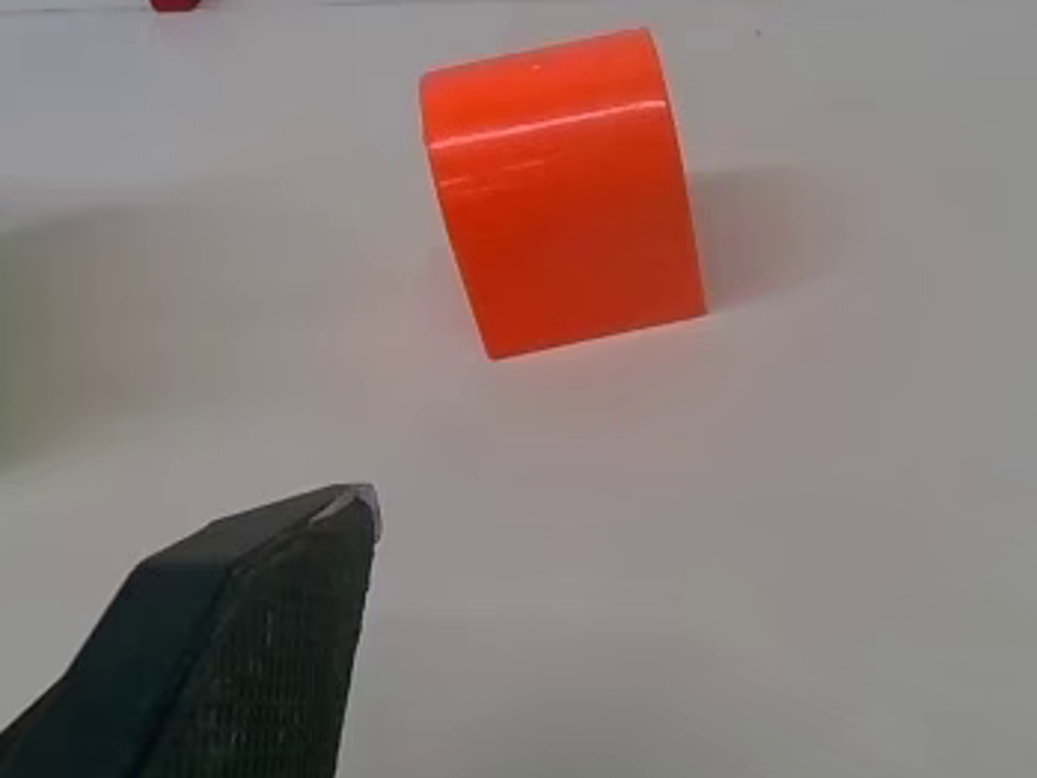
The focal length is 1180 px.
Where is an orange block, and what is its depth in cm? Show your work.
Position in the image: (563, 188)
Edges: (443, 219), (684, 169)
Size in pixels = √((684 - 443)² + (219 - 169)²) = 246 px
Real size ≈ 3.3 cm
Depth = focal length · real size / size in pixels = 1180 · 3.3 / 246 = 15.8 cm
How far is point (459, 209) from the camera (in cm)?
15.4
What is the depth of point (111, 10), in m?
0.265
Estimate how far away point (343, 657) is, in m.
0.091
